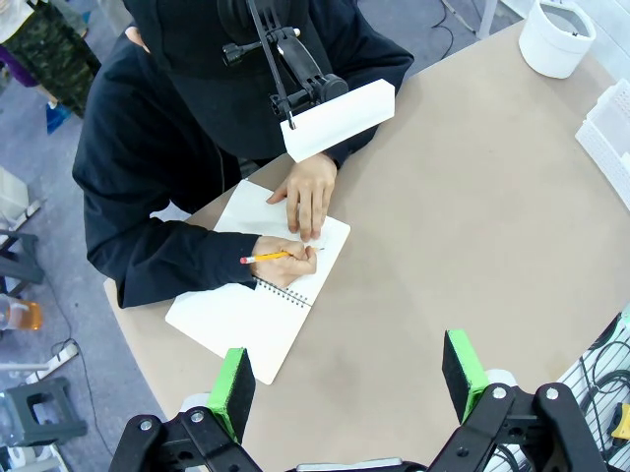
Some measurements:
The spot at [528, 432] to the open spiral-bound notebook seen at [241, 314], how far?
around 50.4cm

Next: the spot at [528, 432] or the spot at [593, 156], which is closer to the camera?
the spot at [528, 432]

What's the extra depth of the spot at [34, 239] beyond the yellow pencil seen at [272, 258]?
around 114.4cm

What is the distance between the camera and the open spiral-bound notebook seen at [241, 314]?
around 55.5cm

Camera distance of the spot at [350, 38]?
around 52.8cm

